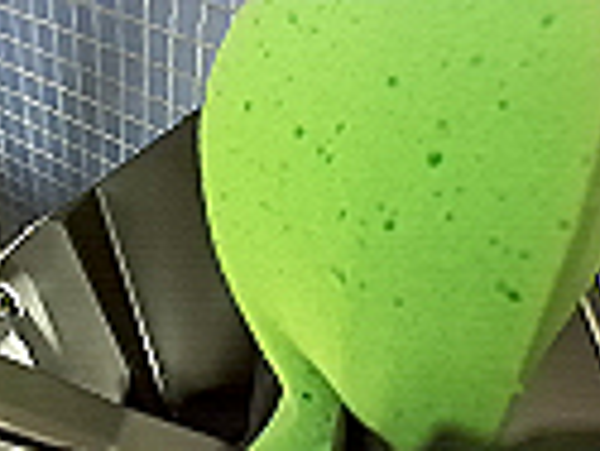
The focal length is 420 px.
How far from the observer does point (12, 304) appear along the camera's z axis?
20.60 inches

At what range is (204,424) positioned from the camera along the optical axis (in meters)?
0.415

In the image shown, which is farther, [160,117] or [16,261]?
[160,117]

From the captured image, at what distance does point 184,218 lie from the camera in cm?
38.7

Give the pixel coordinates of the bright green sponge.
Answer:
(415, 203)

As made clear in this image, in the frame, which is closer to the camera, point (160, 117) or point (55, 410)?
point (55, 410)

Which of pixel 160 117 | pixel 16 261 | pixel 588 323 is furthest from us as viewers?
pixel 160 117

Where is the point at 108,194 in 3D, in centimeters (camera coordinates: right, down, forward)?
(-20.6, -3.3, 45.7)

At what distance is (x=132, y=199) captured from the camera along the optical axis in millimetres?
433

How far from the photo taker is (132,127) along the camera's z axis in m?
0.729

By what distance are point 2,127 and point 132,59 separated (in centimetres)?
45.3

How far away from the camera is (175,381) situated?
1.482 feet

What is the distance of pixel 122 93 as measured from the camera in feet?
2.325

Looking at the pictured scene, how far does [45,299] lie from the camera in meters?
0.502

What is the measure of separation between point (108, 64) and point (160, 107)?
12.0 cm

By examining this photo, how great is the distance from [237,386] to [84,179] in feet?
2.084

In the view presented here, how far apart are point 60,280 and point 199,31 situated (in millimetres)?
371

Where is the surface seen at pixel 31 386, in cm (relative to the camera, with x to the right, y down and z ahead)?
(-15.5, 9.3, 24.5)
